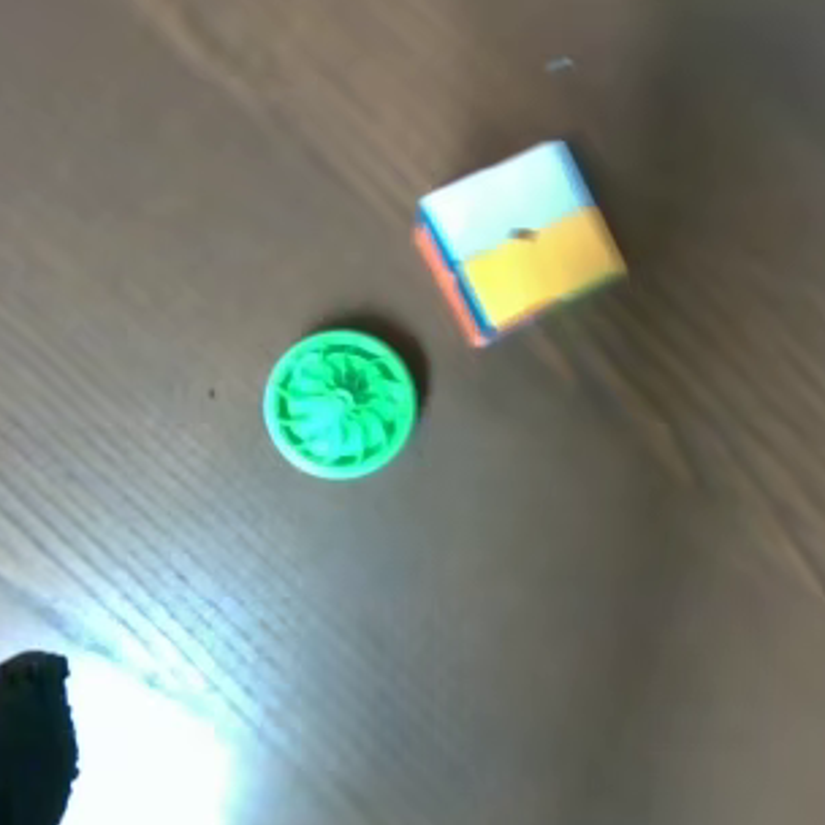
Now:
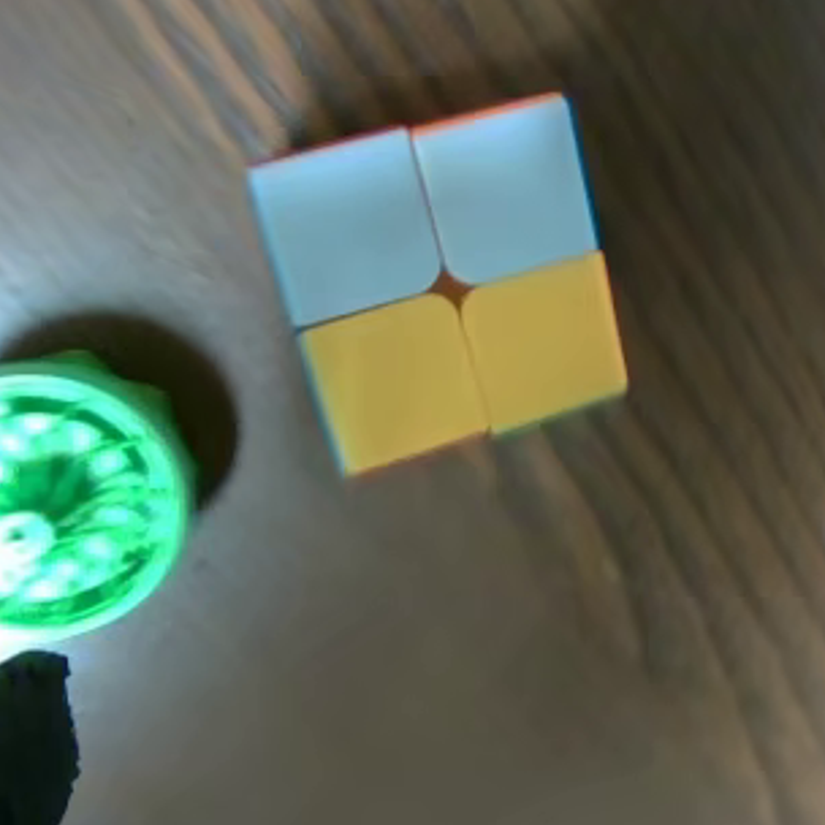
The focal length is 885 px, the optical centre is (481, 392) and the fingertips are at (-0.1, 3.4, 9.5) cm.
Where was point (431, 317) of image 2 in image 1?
[516, 247]
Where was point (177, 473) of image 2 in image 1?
[406, 372]
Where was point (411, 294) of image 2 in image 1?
[505, 240]
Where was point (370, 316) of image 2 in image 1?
[488, 251]
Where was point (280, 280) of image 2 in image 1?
[444, 244]
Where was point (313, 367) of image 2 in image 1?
[467, 279]
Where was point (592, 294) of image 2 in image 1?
[591, 223]
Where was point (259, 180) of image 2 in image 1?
[426, 201]
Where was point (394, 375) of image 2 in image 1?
[503, 277]
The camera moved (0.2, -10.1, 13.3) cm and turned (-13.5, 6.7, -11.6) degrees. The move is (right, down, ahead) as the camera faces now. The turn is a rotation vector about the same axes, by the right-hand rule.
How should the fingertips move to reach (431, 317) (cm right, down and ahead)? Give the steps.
Same point in image 1: (516, 247)
Lens distortion: small
Corrected for the turn = (516, 247) rotated by (13.5, -6.7, 11.6) degrees = (464, 21)
Disparity in y = 21 - 317 = -296 px
Pixels from centre = 21 - 392 = -371 px
Depth = (focal length * move down - pixels from centre * move ahead) / disparity = (885 * (-10.1) - (-371) * 13.3) / (-296) = (-8938.5 - (-4934.3)) / (-296) = -4004.2 / (-296) = 13.5 cm
Right of the camera = (x - centre x) * depth / focal length = (431 - 481) * 13.5 / 885 = -0.8 cm
Down from the camera = (y - centre y) * depth / focal length = (317 - 392) * 13.5 / 885 = -1.1 cm
From the fingertips = (right, down, depth) - fingertips = (-0.8, -1.1, 13.5) - (-0.1, 3.4, 9.5) = (-0.7, -4.5, 4.0) cm
Between the fingers? no
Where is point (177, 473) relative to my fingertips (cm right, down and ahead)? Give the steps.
Same point in image 1: (406, 372)
Lens distortion: small
Corrected for the turn = (406, 372) rotated by (13.5, -6.7, 11.6) degrees = (324, 131)
Disparity in y = 131 - 473 = -342 px
Pixels from centre = 131 - 392 = -261 px
Depth = (focal length * move down - pixels from centre * move ahead) / disparity = (885 * (-10.1) - (-261) * 13.3) / (-342) = (-8938.5 - (-3471.3)) / (-342) = -5467.2 / (-342) = 16.0 cm
Right of the camera = (x - centre x) * depth / focal length = (177 - 481) * 16.0 / 885 = -5.5 cm
Down from the camera = (y - centre y) * depth / focal length = (473 - 392) * 16.0 / 885 = 1.5 cm
From the fingertips = (right, down, depth) - fingertips = (-5.5, 1.5, 16.0) - (-0.1, 3.4, 9.5) = (-5.4, -1.9, 6.5) cm
Between the fingers? no
